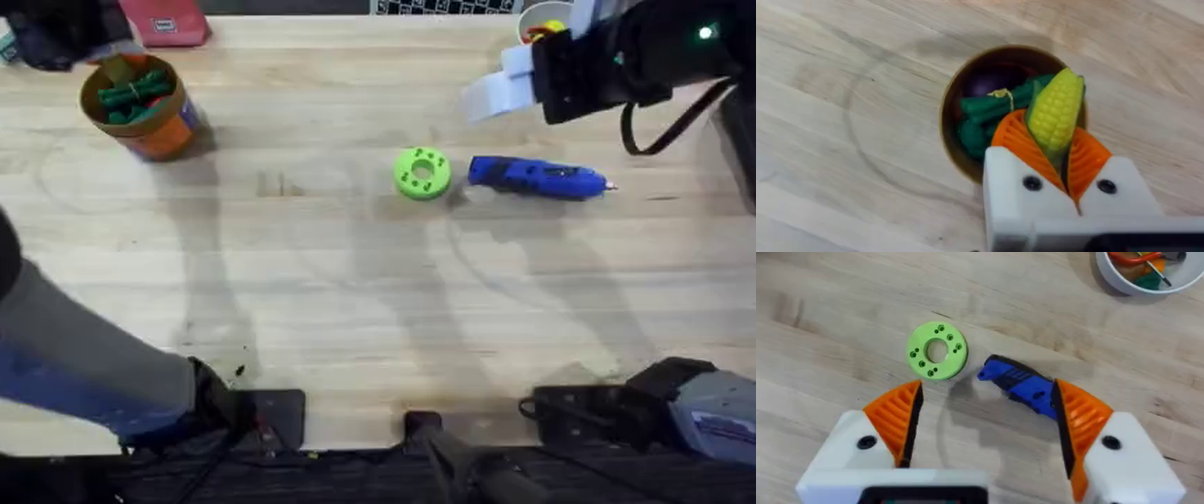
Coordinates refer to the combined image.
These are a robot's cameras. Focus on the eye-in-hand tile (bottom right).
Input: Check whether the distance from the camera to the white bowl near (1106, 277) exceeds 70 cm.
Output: No.
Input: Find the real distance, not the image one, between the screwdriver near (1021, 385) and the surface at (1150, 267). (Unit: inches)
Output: 9.7 in.
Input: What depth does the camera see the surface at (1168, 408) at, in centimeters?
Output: 40.0 cm.
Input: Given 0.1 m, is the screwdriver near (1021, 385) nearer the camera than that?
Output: No.
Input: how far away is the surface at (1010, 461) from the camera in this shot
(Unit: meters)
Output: 0.397 m.
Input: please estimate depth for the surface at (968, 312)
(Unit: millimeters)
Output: 402 mm.
